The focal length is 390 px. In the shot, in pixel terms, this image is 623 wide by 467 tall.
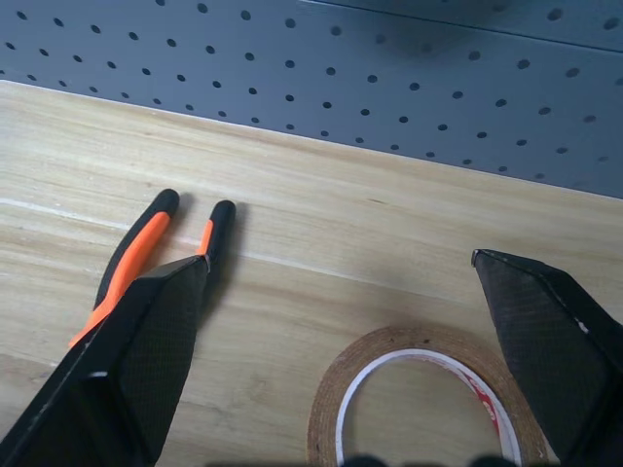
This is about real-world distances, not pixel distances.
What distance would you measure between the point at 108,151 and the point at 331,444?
0.217m

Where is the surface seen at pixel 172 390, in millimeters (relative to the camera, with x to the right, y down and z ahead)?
(-28, 32, 79)

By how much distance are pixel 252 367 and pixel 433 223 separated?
0.444ft

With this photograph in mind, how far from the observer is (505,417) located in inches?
6.80

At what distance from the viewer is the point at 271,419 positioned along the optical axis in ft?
0.573

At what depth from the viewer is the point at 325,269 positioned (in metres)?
0.215

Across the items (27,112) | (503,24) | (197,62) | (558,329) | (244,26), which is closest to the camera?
(558,329)

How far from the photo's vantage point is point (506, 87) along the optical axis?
0.204 metres

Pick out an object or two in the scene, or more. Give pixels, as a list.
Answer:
- yellow tape ring (419,403)

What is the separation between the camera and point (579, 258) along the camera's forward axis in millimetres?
230

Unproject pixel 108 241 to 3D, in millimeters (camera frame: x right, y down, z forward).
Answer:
(-111, 5, 214)

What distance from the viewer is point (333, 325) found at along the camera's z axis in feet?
0.652

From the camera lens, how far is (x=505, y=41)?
18.3 centimetres

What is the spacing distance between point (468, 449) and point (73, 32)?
31.3 cm

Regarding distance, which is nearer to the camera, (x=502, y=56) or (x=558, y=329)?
(x=558, y=329)

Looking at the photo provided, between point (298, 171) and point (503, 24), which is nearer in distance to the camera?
point (503, 24)

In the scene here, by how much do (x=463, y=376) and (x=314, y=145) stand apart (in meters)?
0.166

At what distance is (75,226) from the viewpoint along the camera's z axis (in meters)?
0.218
